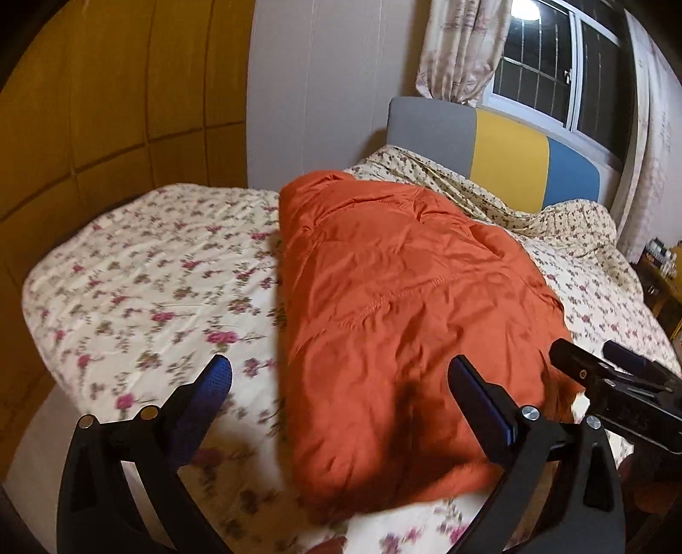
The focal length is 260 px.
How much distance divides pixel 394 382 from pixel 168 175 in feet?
4.45

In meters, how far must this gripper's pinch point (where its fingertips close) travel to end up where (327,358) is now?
0.02

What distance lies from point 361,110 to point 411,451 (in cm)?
152.8

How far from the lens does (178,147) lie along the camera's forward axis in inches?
38.92

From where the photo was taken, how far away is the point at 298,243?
0.24 meters

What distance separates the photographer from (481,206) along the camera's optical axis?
0.93 m

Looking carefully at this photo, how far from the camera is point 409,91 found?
42.39 inches

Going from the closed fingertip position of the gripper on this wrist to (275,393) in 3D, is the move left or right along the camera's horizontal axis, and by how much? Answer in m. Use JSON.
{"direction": "left", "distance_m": 0.055}

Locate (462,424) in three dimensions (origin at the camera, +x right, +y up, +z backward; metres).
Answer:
(0.057, -0.065, -0.103)

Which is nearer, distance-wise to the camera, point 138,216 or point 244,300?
point 244,300

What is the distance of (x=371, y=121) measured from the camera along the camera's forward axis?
1.24 m

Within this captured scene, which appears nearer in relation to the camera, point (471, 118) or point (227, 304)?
point (227, 304)

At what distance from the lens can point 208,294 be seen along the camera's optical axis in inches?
11.61

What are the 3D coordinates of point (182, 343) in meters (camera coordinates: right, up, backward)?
(-0.162, -0.059, -0.228)

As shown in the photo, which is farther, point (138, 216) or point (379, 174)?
point (379, 174)

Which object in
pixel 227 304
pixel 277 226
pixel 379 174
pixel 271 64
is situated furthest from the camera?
pixel 271 64

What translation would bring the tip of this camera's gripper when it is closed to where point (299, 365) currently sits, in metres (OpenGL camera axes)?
(-0.025, -0.012, -0.019)

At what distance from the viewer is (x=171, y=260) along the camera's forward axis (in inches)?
13.87

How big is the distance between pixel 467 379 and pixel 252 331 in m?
0.22

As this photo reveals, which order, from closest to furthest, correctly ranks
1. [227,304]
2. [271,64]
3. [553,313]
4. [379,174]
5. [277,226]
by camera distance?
[553,313], [227,304], [277,226], [379,174], [271,64]

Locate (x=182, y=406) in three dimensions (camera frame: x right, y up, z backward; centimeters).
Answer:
(-5.2, -3.9, -6.8)

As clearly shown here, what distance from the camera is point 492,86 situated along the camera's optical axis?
96.8 cm

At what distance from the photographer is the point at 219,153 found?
1.29m

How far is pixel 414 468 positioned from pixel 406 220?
0.594 feet

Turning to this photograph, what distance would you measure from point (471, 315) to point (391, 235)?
0.291 ft

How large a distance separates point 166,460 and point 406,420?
0.361 ft

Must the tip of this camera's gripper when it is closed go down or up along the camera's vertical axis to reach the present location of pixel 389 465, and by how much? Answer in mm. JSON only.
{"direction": "down", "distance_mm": 54}
